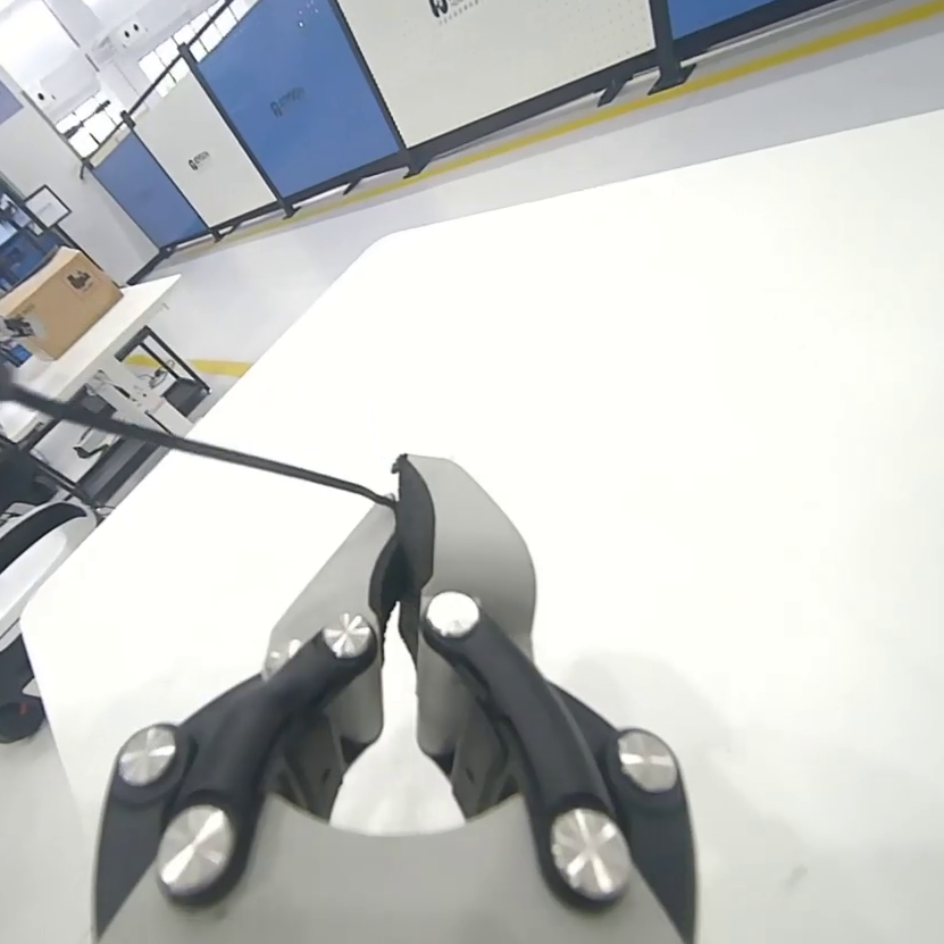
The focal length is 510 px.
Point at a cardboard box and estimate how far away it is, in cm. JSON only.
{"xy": [53, 299], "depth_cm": 154.2}
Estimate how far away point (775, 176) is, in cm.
31.6
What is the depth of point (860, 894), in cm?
13.2
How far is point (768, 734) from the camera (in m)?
0.161
